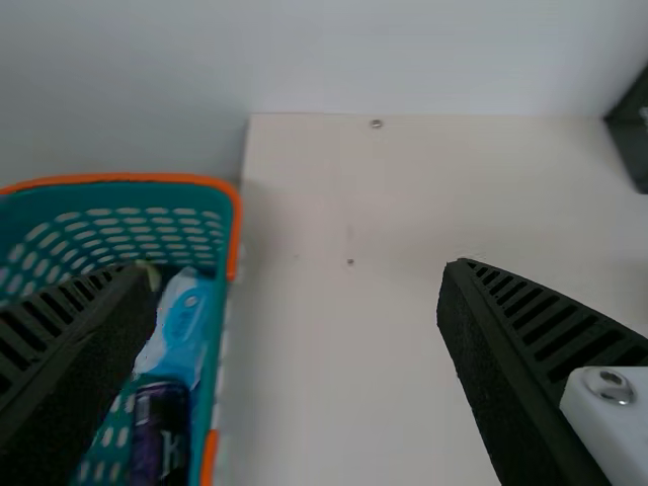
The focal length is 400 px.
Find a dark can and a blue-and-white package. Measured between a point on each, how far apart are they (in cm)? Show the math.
Dark can: at (160, 430), depth ≈ 42.1 cm
Blue-and-white package: at (182, 324), depth ≈ 48.5 cm
Gap in the image plane ≈ 10.1 cm
Depth gap = 48.5 - 42.1 = 6.4 cm
Distance = √(gap in the image plane² + depth gap²) = √(10.1² + 6.4²) = 12.0 cm
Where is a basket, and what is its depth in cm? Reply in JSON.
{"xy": [236, 228], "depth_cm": 37.6}
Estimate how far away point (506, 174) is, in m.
0.49
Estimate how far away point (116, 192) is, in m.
0.44
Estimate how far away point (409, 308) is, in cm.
40.4
